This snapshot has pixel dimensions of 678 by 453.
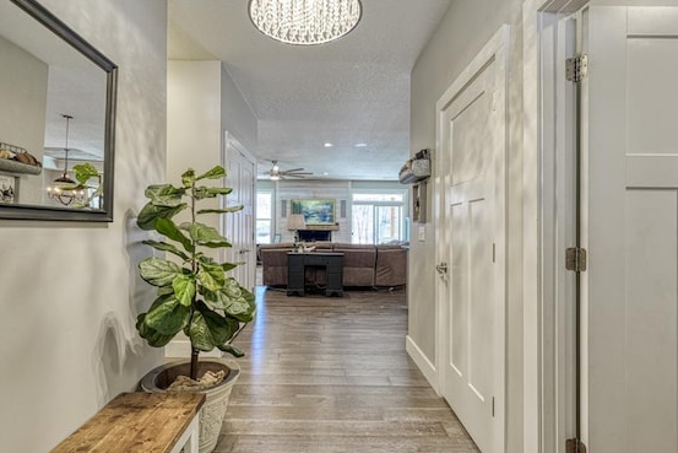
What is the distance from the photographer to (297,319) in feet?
14.4

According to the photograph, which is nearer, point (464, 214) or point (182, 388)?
point (182, 388)

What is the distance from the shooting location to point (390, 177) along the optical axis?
10297mm

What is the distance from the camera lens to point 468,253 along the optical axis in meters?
2.06

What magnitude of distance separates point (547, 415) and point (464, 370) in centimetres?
75

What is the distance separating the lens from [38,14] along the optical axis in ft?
3.59

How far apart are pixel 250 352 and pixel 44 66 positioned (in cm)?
265

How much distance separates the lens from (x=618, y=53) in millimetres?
1319

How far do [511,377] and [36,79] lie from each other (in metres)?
2.11

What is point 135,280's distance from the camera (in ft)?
5.61

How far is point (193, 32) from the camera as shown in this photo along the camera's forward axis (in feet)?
8.81

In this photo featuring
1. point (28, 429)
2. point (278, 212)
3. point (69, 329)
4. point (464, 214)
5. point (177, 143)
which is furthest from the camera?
point (278, 212)

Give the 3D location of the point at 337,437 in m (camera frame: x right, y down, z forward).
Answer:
(-0.01, 1.17, 1.92)

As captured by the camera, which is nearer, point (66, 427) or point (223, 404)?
point (66, 427)

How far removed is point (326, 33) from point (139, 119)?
105 centimetres

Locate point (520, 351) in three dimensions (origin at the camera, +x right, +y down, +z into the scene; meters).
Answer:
(0.75, 0.53, 1.50)

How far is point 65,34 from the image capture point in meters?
1.22

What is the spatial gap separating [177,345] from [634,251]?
312 centimetres

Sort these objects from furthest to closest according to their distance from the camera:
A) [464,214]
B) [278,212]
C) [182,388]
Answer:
[278,212]
[464,214]
[182,388]

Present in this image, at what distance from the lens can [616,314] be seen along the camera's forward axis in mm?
1313

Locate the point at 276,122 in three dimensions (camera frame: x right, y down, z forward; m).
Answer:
(-0.90, -1.48, 5.00)

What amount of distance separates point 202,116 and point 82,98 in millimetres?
1885

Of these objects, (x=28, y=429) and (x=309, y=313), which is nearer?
(x=28, y=429)
